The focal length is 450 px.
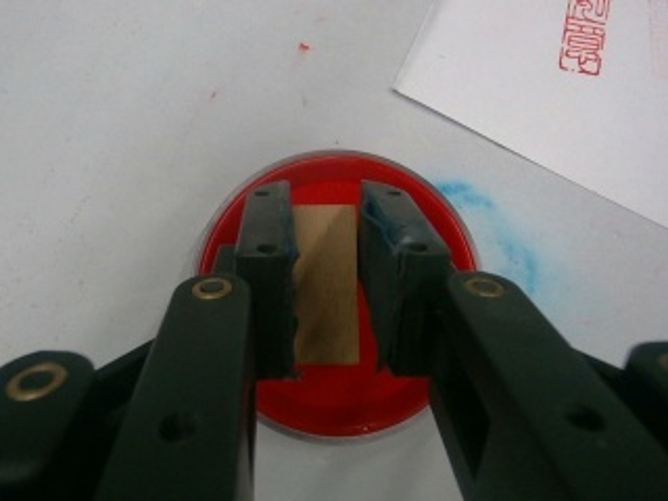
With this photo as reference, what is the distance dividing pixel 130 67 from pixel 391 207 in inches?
4.24

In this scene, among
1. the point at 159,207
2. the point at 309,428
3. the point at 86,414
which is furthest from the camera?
the point at 159,207

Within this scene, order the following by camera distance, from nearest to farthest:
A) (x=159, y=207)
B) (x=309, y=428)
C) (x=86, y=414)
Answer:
1. (x=86, y=414)
2. (x=309, y=428)
3. (x=159, y=207)

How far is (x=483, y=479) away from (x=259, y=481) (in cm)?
8.0

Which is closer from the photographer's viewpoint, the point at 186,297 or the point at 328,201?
the point at 186,297

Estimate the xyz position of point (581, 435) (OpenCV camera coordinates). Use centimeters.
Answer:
(2.7, 2.0, 5.2)

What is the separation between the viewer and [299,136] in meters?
0.14

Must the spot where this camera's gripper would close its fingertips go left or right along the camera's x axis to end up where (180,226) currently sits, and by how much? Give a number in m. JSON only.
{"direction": "left", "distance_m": 0.044}

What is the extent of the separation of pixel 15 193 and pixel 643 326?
7.73 inches

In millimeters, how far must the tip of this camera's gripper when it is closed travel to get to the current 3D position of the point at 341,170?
28

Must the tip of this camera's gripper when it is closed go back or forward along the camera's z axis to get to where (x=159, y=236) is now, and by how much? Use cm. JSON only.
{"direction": "forward", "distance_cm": 2.9}

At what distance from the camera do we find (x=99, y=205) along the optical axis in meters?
0.14

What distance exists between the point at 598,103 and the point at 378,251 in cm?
10.6

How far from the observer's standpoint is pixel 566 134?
0.15 meters

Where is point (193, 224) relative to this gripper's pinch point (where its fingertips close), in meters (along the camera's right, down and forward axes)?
(-0.040, -0.004, 0.030)

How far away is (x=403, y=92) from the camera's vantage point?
14.8cm

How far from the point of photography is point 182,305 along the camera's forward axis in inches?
2.80

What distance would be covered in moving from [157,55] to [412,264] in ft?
0.39

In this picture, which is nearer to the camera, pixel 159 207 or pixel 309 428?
pixel 309 428

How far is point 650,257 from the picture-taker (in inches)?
5.58

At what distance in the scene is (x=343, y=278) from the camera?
0.10 m

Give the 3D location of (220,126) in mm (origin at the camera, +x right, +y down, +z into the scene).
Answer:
(-37, -40, 144)

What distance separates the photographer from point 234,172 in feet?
0.46

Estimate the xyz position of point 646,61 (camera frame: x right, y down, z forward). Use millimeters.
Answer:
(100, -61, 152)

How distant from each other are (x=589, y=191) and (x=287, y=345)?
4.43 inches

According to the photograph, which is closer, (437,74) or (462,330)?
(462,330)

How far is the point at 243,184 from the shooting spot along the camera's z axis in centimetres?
14.0
